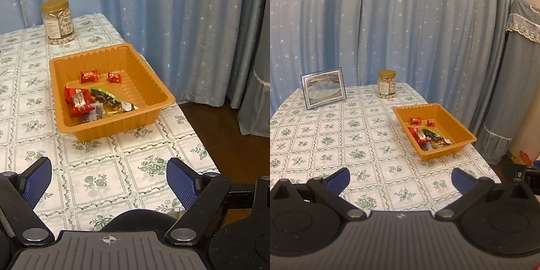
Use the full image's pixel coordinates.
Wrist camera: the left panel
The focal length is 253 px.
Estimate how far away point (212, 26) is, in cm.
130.4
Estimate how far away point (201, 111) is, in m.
1.61
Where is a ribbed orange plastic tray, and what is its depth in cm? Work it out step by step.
Pixel: (154, 87)
Edges: (54, 103), (160, 79)
Size in pixels = sqrt((160 - 54)^2 + (103 - 79)^2) = 109 px
Real size: about 21.5 cm
Distance = focal length * real size / size in pixels = 253 * 21.5 / 109 = 49.9 cm
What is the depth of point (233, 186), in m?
0.08
